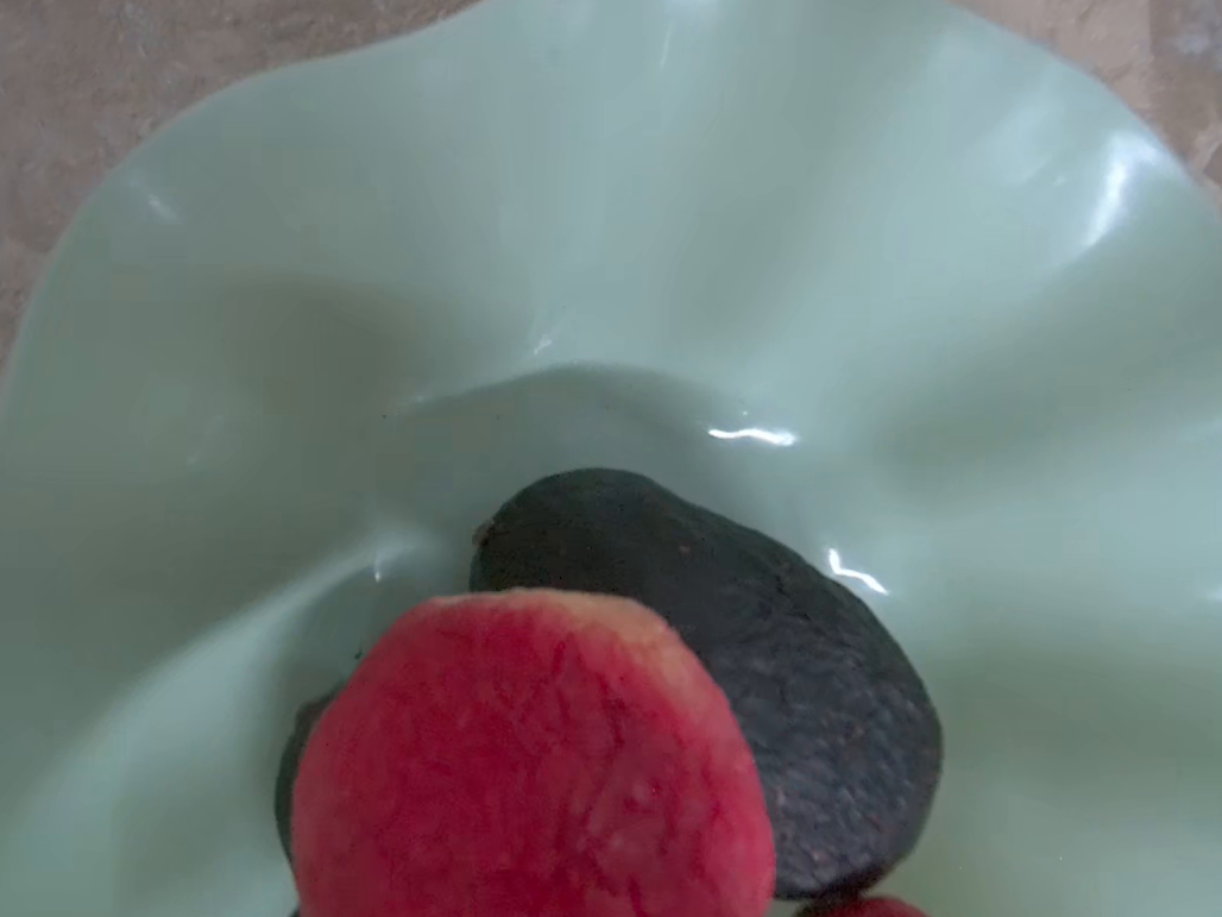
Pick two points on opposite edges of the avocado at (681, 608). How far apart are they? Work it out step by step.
Physical span: about 8.4 cm
Endpoints: (551, 477), (913, 842)
Span in the image = sqrt((913 - 551)^2 + (842 - 477)^2) = 514 px
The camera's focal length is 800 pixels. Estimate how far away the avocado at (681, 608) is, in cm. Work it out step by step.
Depth = focal length * physical span / span in the image = 800 * 8.4 / 514 = 13.1 cm
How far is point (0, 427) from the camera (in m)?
0.094
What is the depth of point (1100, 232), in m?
0.127
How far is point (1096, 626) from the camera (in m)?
0.155
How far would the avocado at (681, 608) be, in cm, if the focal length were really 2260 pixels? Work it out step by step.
Depth = focal length * physical span / span in the image = 2260 * 8.4 / 514 = 36.9 cm
